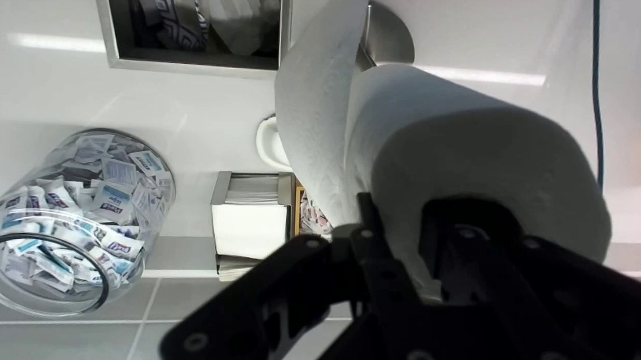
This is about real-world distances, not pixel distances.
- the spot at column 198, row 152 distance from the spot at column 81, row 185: 207 mm
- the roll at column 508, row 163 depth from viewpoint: 138 mm
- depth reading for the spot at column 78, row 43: 587 mm
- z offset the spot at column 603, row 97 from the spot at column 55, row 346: 114 mm
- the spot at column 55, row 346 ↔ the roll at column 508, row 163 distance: 720 mm
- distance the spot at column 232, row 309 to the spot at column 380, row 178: 78 mm
